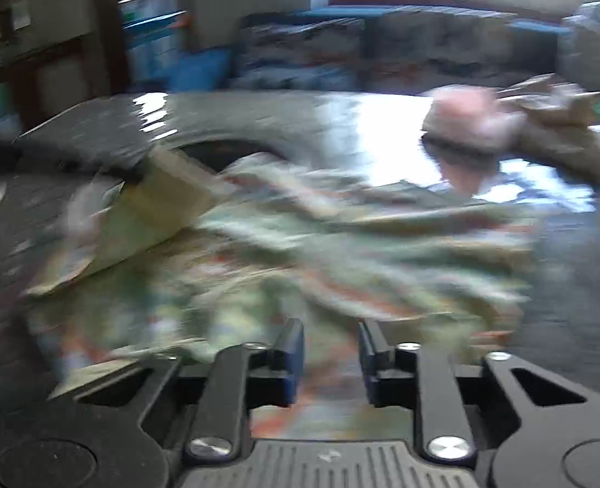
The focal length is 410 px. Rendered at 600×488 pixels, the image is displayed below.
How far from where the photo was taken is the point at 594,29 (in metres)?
1.356

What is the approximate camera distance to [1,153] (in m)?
0.186

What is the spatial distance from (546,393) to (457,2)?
2459 millimetres

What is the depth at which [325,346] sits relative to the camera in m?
0.253

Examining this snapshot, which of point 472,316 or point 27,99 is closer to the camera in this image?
point 472,316

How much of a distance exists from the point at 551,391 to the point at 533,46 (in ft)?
6.847

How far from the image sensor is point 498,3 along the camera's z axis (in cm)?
186.3

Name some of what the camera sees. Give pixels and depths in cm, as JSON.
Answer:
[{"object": "lifted sleeve", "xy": [154, 207], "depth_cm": 31.0}, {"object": "jacket", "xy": [329, 256], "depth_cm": 32.4}]

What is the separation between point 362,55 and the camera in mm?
1838

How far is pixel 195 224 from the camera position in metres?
0.367

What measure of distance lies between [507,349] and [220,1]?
95.81 inches

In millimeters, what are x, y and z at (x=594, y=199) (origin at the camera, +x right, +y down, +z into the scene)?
(329, -47, 368)

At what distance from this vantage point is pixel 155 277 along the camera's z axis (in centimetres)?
31.5

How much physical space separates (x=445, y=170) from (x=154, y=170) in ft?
1.029

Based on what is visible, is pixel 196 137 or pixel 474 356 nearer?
pixel 474 356

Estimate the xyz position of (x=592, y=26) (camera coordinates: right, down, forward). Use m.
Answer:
(1.381, -1.037, 1.359)

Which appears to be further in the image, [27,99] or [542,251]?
[27,99]

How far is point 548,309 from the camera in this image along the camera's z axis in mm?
257
